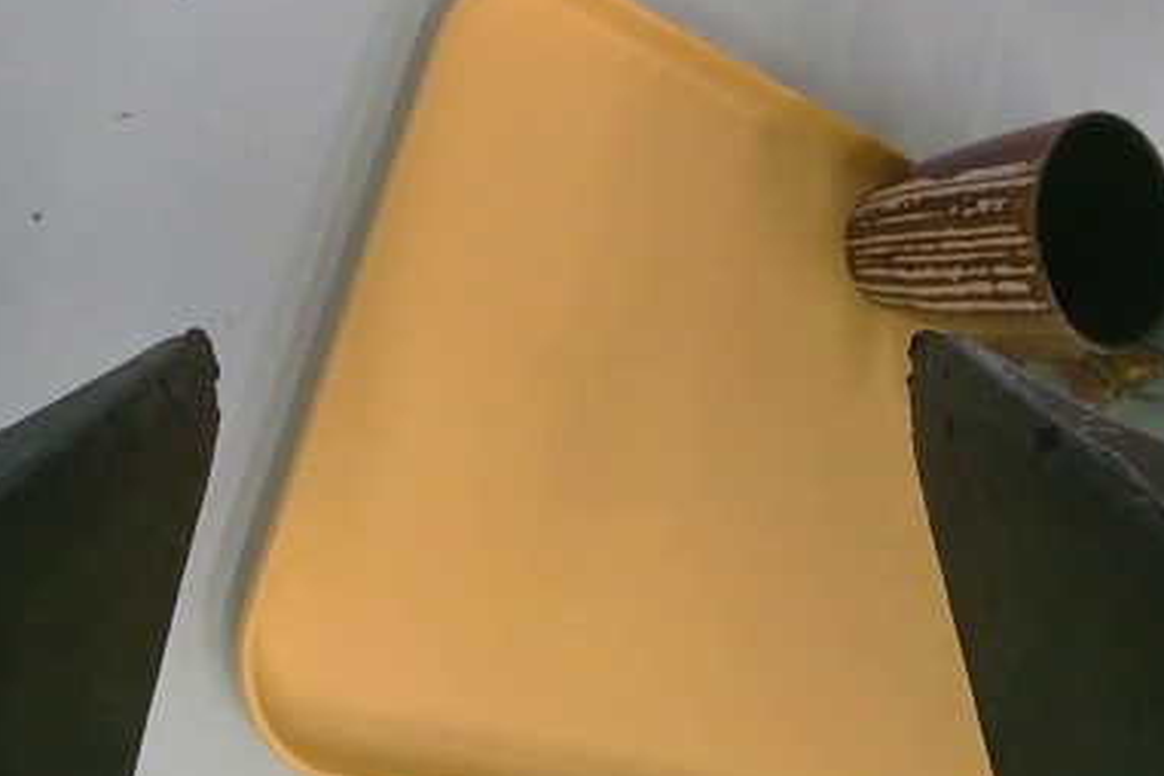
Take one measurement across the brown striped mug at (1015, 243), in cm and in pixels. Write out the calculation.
True span ≈ 6.1 cm
Endpoints: (990, 141), (1042, 349)
Apparent span = √((1042 - 990)² + (349 - 141)²) = 214 px
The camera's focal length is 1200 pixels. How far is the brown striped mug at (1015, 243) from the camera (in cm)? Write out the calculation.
Depth = focal length × true span / apparent span = 1200 × 6.1 / 214 = 34.2 cm
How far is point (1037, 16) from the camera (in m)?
0.46
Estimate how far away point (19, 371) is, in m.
0.27
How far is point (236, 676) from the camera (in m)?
0.28
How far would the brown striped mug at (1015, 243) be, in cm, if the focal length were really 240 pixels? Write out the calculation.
Depth = focal length × true span / apparent span = 240 × 6.1 / 214 = 6.8 cm
